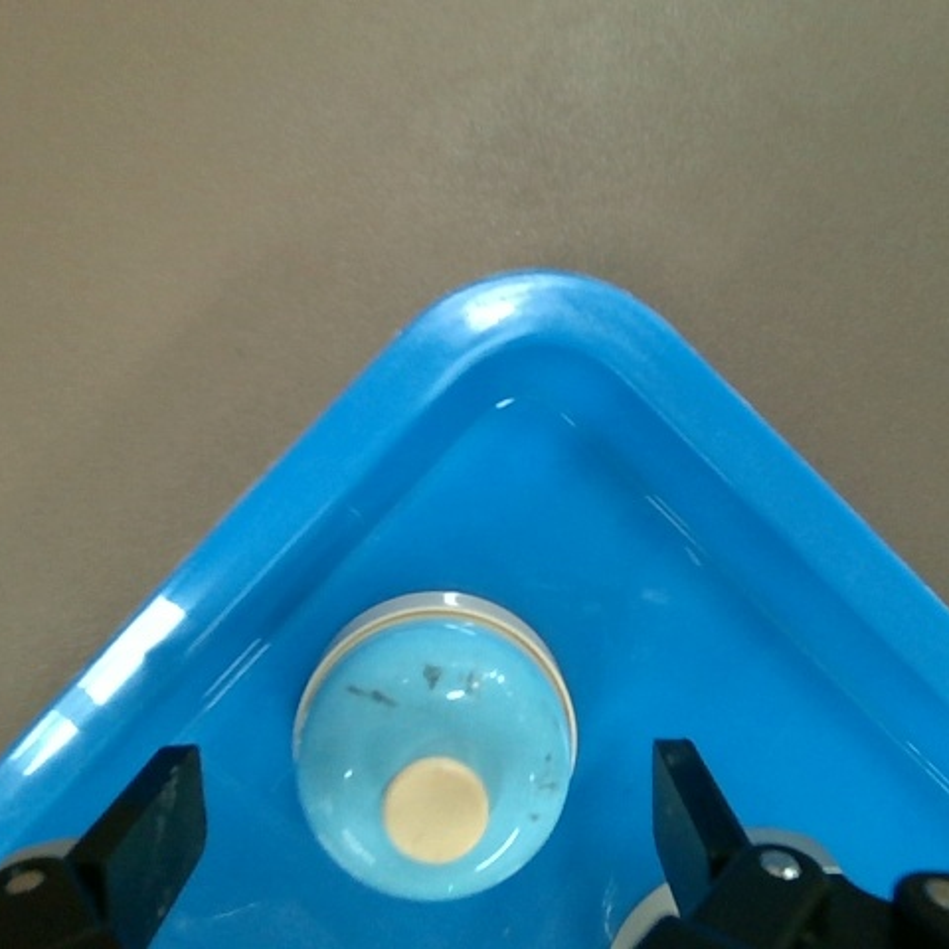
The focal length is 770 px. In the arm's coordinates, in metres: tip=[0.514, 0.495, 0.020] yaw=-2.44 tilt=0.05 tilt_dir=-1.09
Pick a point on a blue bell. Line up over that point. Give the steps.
Blue bell: pixel (435, 746)
Spot straight below the gripper: (428, 756)
Offset right in the image ≈ 0.002 m
Offset up in the image ≈ 0.009 m
Image right, in the arm's axes = (cos(yaw), sin(yaw)) = (cos(-2.44), sin(-2.44)) = (-0.764, -0.645)
Image up, in the arm's axes = (-sin(yaw), cos(yaw)) = (0.645, -0.764)
Move = offset right · image right + offset up · image up = 0.002 · (-0.764, -0.645) + 0.009 · (0.645, -0.764) = (0.004, -0.008) m
Goal = tip + move = (0.514, 0.495) + (0.004, -0.008) = (0.518, 0.487) m
Length of the move = √(0.004² + (-0.008)²) = 0.009 m
Lined up to begin with (within 0.02 m)? 0.009 < 0.02, so yes
